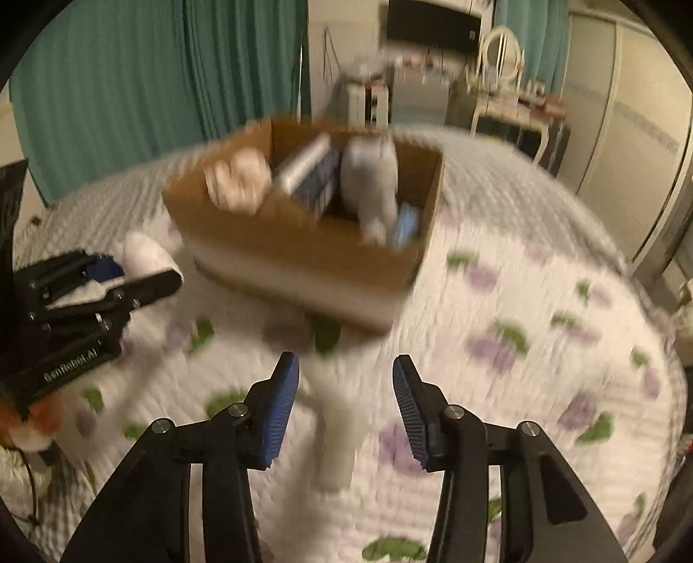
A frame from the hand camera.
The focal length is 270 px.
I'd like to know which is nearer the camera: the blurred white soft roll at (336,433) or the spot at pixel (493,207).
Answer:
the blurred white soft roll at (336,433)
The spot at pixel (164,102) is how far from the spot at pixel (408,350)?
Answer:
approx. 1.896 m
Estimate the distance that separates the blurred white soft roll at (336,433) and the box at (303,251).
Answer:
approx. 0.125 m
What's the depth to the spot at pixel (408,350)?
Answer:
approx. 0.219 m
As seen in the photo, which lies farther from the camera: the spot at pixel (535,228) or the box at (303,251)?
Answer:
the spot at pixel (535,228)
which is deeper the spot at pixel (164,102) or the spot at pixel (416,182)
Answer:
the spot at pixel (164,102)
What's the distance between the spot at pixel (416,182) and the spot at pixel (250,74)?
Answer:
approx. 2.033 m
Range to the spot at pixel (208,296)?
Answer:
approx. 0.252 m
